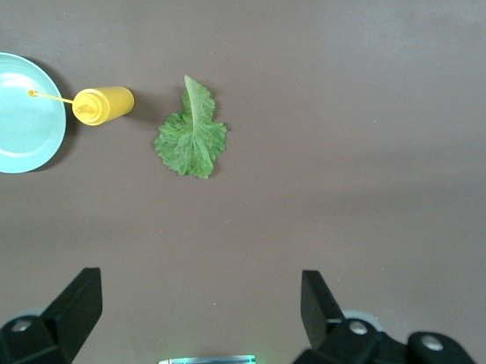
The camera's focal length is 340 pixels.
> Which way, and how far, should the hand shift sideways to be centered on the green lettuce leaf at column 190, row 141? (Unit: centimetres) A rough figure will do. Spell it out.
five centimetres left
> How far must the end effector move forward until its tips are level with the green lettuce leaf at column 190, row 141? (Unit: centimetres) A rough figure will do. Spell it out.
forty-two centimetres
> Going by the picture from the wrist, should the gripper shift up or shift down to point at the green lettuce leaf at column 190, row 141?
up
